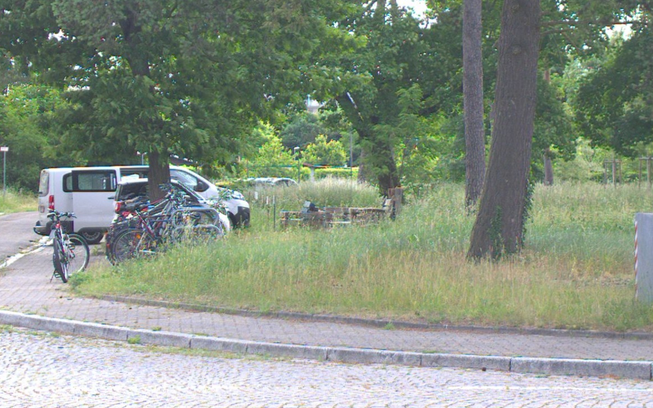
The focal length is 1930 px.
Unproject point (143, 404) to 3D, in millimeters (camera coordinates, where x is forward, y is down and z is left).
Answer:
(12654, 1315, 1206)

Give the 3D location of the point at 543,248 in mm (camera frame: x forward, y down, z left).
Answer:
(25966, 595, -2906)

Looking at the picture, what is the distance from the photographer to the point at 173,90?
3899 centimetres

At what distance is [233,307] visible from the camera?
20.6 meters

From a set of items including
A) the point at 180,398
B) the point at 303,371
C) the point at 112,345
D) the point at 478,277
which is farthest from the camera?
the point at 478,277

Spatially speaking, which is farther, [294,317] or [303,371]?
[294,317]

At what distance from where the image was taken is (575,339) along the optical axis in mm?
17535

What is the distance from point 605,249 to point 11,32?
15004 mm

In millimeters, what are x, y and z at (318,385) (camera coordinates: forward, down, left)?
(14104, 1317, 63)

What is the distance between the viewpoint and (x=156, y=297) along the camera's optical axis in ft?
72.7

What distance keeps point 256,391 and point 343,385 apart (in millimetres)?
811

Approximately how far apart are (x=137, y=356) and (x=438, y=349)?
2.63 metres

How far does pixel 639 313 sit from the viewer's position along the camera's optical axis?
17.9 metres

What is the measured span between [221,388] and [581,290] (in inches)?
307

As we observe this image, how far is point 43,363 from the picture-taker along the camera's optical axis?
52.8ft

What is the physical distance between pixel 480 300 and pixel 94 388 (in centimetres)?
653

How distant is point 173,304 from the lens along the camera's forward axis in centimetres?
2160

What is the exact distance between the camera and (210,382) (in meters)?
14.4

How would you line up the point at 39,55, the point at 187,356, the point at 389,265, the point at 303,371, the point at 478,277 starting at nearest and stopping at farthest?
the point at 303,371 → the point at 187,356 → the point at 478,277 → the point at 389,265 → the point at 39,55

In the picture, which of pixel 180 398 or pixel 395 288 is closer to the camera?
pixel 180 398

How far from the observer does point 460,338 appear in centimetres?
1778

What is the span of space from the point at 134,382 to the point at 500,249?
11.8 m

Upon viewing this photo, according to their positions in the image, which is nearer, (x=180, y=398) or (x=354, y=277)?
(x=180, y=398)
